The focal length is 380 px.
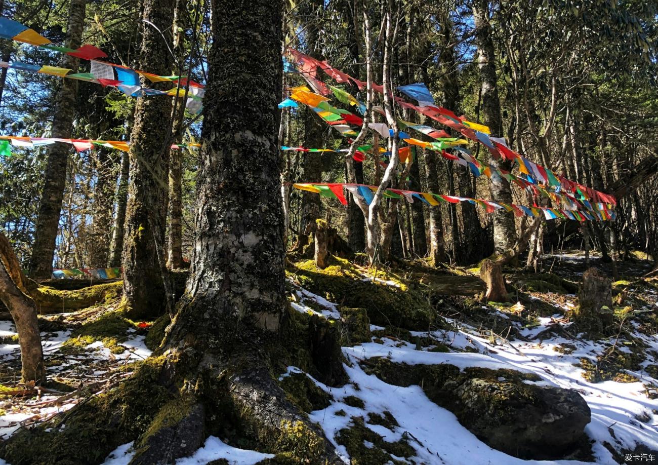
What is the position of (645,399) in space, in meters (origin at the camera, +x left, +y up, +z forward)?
(-3.04, -1.61, 3.67)

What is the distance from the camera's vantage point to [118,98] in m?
8.59

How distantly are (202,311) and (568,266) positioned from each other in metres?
11.3

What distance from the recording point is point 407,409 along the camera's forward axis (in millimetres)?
2881

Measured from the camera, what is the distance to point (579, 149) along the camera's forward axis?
39.5 feet

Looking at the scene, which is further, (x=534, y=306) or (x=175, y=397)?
(x=534, y=306)

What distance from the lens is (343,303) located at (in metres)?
4.81

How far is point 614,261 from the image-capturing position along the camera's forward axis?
9.70 meters

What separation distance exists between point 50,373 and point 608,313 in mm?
6412

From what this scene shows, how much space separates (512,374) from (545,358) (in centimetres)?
169

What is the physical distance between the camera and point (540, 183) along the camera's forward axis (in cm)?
891

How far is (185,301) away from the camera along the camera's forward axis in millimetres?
2357

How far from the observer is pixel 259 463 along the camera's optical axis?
177cm

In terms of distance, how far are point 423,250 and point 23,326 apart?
35.7 feet

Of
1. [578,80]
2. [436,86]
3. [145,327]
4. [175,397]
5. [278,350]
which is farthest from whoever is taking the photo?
[436,86]

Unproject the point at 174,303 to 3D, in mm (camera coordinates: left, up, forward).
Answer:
(1436, -658, 3547)

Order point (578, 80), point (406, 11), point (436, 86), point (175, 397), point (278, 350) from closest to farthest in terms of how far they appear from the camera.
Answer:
point (175, 397) < point (278, 350) < point (406, 11) < point (578, 80) < point (436, 86)

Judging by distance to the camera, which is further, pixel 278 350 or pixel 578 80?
pixel 578 80

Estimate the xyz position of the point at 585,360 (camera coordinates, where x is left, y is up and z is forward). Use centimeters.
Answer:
(-294, -147, 437)

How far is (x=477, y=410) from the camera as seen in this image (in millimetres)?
2836

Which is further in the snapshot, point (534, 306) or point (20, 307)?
point (534, 306)

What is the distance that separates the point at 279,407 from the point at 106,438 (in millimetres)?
823

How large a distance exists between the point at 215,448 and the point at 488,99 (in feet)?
31.1
